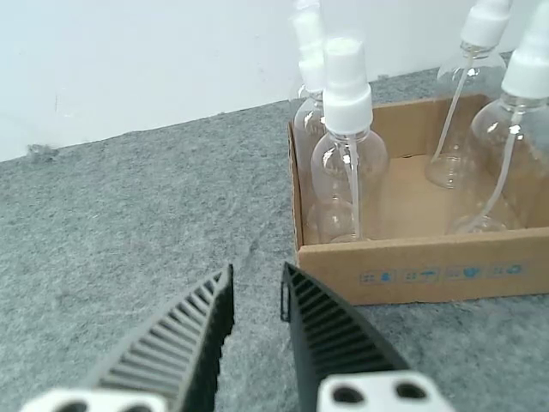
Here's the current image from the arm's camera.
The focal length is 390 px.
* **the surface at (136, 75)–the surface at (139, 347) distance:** 44.3 centimeters
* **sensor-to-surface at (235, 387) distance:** 25.0 centimeters
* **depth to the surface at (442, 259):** 23.1 centimeters
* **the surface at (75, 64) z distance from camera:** 44.7 centimeters
